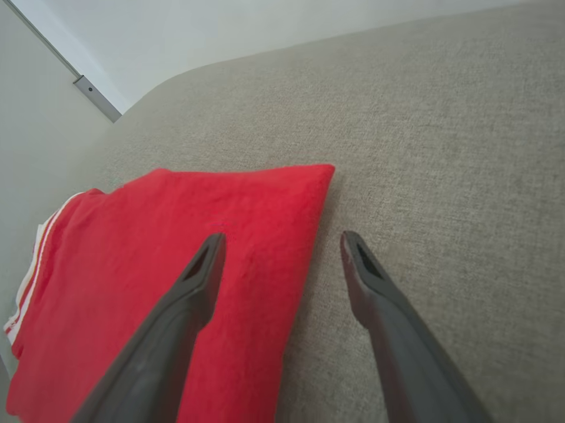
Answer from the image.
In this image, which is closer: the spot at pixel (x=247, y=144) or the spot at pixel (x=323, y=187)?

spot at pixel (x=323, y=187)

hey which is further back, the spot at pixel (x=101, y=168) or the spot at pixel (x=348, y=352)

spot at pixel (x=101, y=168)

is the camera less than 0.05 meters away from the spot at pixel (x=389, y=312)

no

